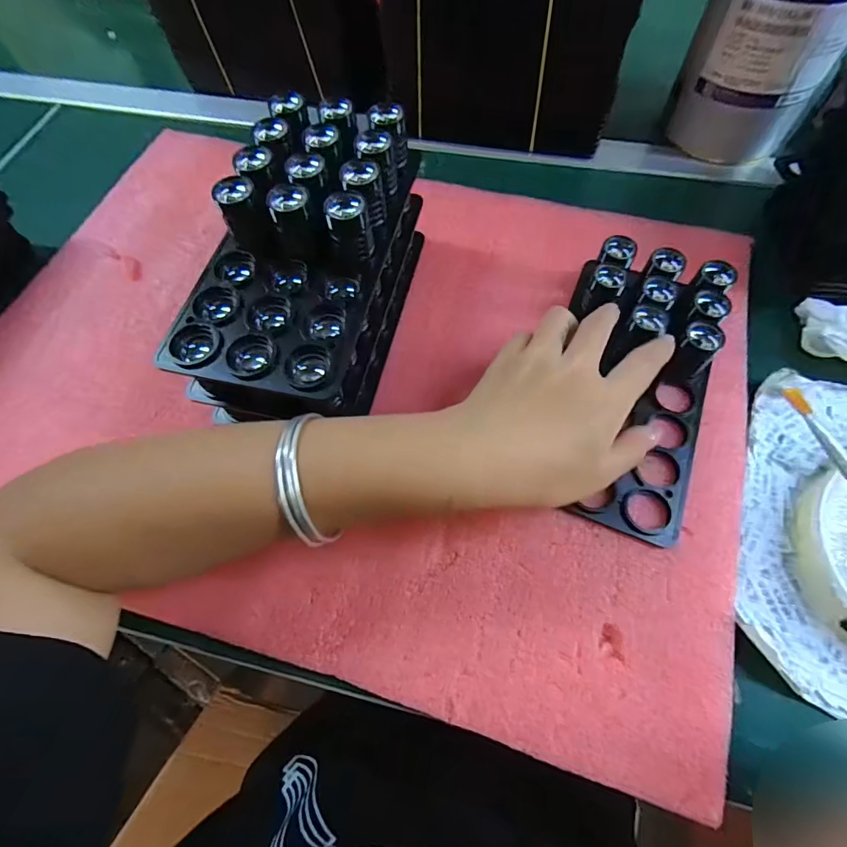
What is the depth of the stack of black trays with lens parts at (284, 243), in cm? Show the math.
Edge pixels: (344, 99), (238, 421)
Real span: about 20.9 cm
Span in the image = sqrt((344 - 238)^2 + (421 - 99)^2) = 339 px
Focal length: about 440 px
Distance = focal length * real span / span in the image = 440 * 20.9 / 339 = 27.1 cm
